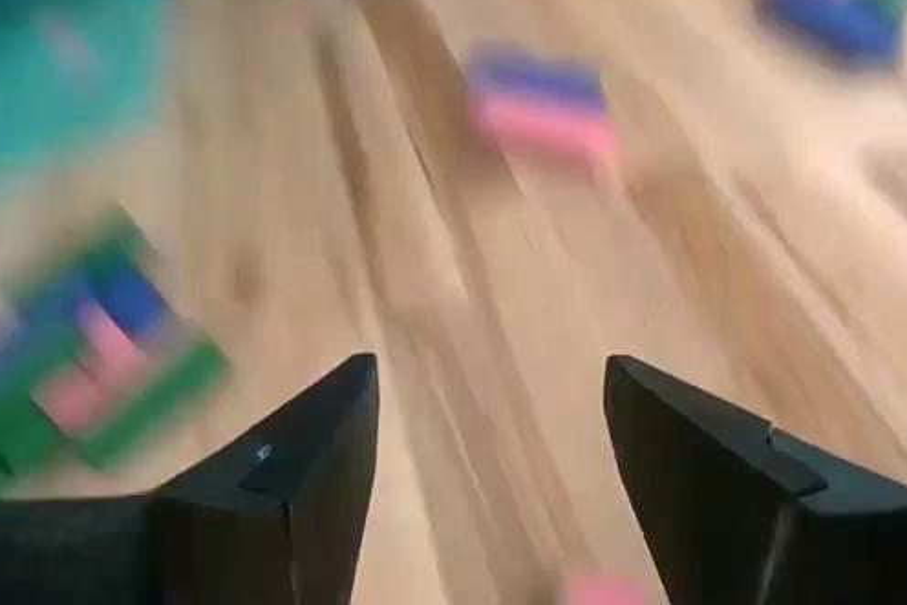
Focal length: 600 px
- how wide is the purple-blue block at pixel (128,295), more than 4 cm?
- No.
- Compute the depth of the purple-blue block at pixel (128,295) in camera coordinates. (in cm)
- 31.2 cm.
